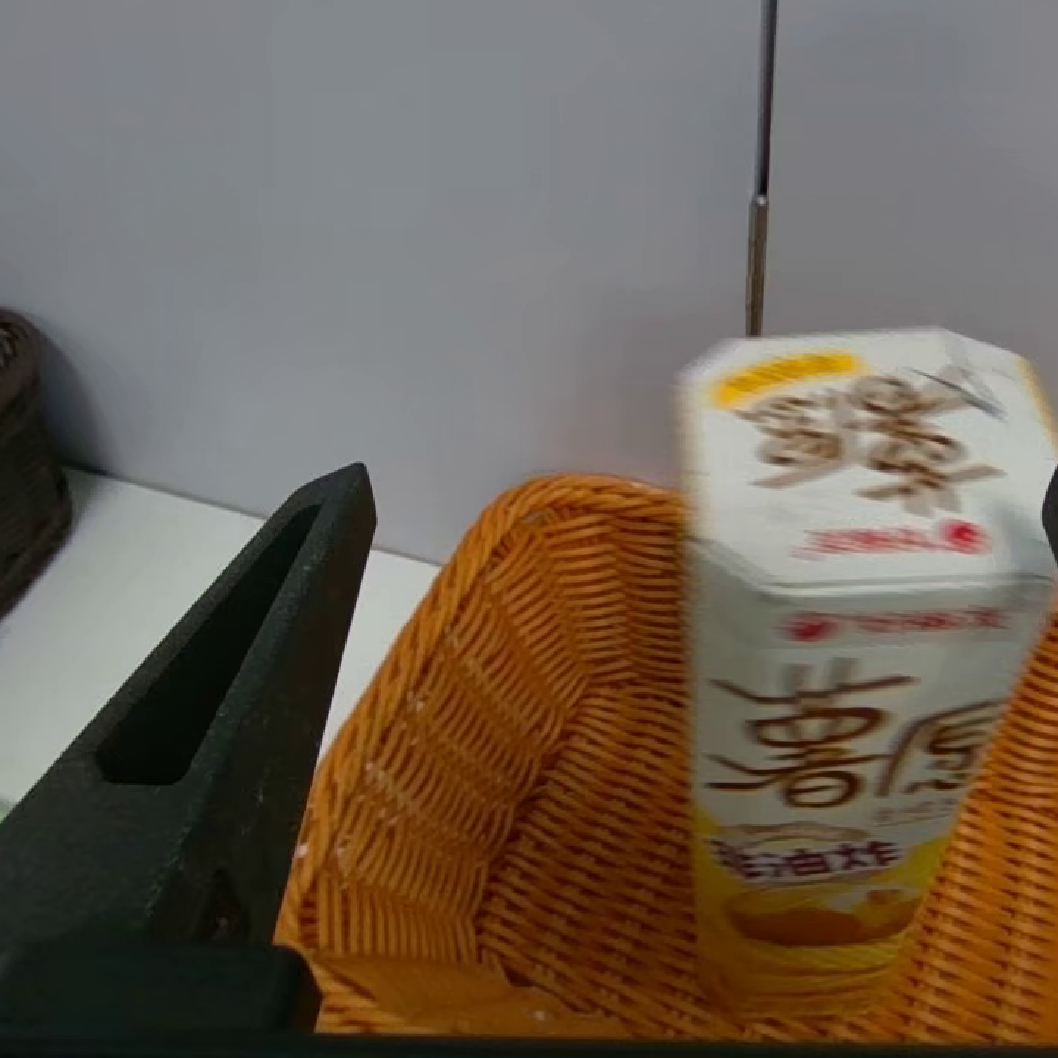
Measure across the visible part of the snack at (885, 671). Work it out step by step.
True size ≈ 5.7 cm
Edge pixels: (691, 677), (1022, 667)
Size in the image = √((1022 − 691)² + (677 − 667)²) = 331 px
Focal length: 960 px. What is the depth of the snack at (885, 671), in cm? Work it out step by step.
Depth = focal length × true size ÷ size in the image = 960 × 5.7 ÷ 331 = 16.5 cm
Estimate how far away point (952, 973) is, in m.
0.302
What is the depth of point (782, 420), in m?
0.173
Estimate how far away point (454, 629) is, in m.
0.316
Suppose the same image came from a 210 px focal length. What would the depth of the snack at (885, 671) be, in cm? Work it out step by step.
Depth = focal length × true size ÷ size in the image = 210 × 5.7 ÷ 331 = 3.6 cm
